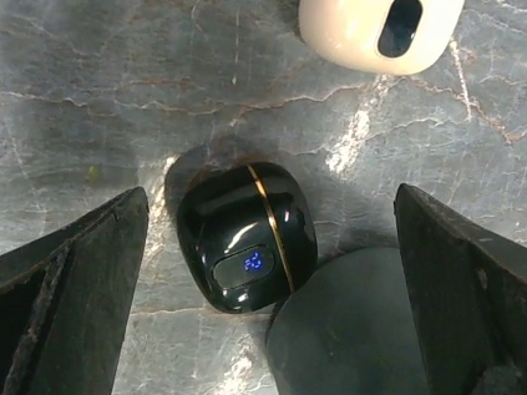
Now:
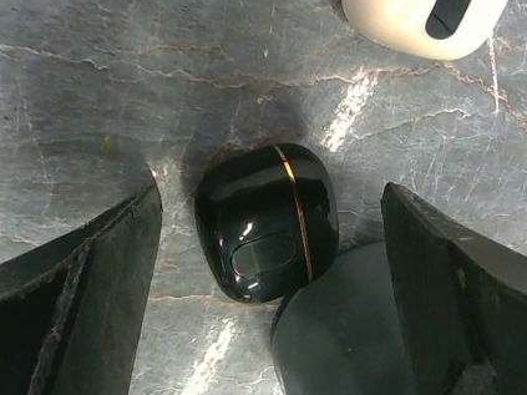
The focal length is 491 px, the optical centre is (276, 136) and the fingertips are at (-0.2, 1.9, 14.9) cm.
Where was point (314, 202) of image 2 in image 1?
[288, 216]
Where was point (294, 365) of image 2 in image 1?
[286, 370]
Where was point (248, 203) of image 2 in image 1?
[225, 220]
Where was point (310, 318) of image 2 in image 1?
[299, 324]
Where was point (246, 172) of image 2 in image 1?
[222, 191]
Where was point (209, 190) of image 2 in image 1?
[190, 209]
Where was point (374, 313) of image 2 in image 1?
[358, 317]
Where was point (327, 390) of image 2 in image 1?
[314, 393]
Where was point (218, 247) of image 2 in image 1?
[201, 262]
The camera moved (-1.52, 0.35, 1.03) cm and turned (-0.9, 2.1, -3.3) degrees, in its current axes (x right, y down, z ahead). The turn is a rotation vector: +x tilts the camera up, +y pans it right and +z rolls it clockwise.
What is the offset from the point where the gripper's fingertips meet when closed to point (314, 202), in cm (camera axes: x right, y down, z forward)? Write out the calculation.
Same point in image 1: (288, 216)
Lens distortion: small
Corrected for the turn = (288, 216) rotated by (0.9, -2.1, 3.3) degrees = (266, 208)
Parallax in x = 266 − 314 = -48 px
Pixels from centre = 266 − 276 = -10 px
Depth = (focal length × move right − pixels from centre × move ahead) / parallax = (491 × (-1.52) − (-10) × 1.03) / (-48) = (-746.32 − (-10.3)) / (-48) = -736.02 / (-48) = 15.3 cm
Right of the camera = (x − centre x) × depth / focal length = (314 − 276) × 15.3 / 491 = 1.2 cm
Down from the camera = (y − centre y) × depth / focal length = (202 − 136) × 15.3 / 491 = 2.1 cm
From the fingertips = (right, down, depth) − fingertips = (1.2, 2.1, 15.3) − (-0.2, 1.9, 14.9) = (1.4, 0.2, 0.4) cm
If I closed now, would that point be between the fingertips? yes
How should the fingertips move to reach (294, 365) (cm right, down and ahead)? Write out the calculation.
Same point in image 1: (286, 370)
Lens distortion: small
Corrected for the turn = (286, 370) rotated by (0.9, -2.1, 3.3) degrees = (255, 360)
Parallax in x = 255 − 294 = -39 px
Pixels from centre = 255 − 276 = -21 px
Depth = (focal length × move right − pixels from centre × move ahead) / parallax = (491 × (-1.52) − (-21) × 1.03) / (-39) = (-746.32 − (-21.63)) / (-39) = -724.69 / (-39) = 18.6 cm
Right of the camera = (x − centre x) × depth / focal length = (294 − 276) × 18.6 / 491 = 0.7 cm
Down from the camera = (y − centre y) × depth / focal length = (365 − 136) × 18.6 / 491 = 8.7 cm
From the fingertips = (right, down, depth) − fingertips = (0.7, 8.7, 18.6) − (-0.2, 1.9, 14.9) = (0.9, 6.8, 3.7) cm
If I closed now, would that point be between the fingertips? no
